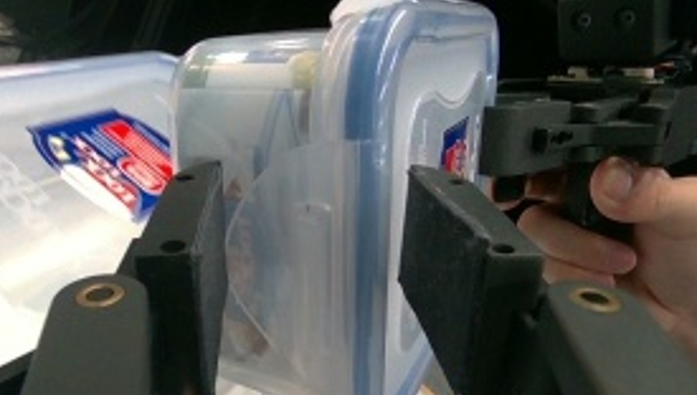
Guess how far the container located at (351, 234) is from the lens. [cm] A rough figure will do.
12 centimetres
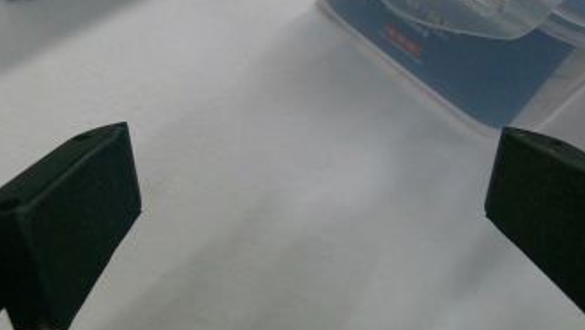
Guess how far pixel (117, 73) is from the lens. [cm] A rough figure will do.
17 centimetres
